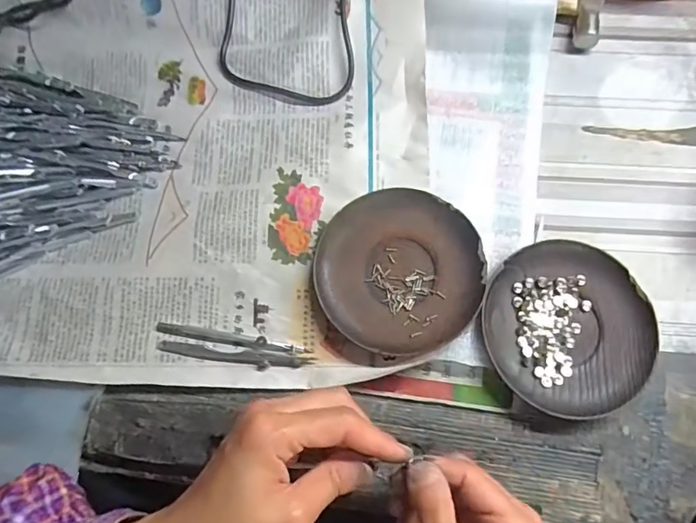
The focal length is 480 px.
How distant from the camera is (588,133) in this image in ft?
1.247

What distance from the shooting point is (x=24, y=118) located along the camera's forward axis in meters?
0.375

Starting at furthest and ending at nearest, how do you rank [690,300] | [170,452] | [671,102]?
[671,102] → [690,300] → [170,452]

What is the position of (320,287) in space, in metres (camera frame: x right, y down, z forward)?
(-0.019, 0.018, 0.336)

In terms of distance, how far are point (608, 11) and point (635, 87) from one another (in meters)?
0.076

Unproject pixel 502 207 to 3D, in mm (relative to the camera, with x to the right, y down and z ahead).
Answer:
(116, -40, 360)

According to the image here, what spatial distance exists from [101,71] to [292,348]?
0.925ft

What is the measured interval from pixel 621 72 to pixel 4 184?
492mm

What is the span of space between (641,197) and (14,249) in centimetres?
46.8

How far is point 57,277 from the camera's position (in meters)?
0.353

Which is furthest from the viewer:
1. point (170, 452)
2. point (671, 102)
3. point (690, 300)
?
point (671, 102)

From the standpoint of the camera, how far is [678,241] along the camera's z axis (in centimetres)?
35.7

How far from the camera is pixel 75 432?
322mm

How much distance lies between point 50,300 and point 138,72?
0.194m

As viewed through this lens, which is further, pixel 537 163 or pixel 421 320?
pixel 537 163

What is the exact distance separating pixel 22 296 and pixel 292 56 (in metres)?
0.273

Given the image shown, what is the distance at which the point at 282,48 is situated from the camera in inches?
15.33

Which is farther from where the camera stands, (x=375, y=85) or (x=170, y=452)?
(x=375, y=85)

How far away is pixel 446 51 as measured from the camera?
1.301 feet

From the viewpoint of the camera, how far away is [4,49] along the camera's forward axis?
40.3 centimetres

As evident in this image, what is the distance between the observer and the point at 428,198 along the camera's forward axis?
348 mm

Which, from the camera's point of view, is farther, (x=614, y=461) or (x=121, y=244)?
(x=121, y=244)

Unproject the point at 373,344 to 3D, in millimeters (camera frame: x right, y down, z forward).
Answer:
(17, 57, 327)
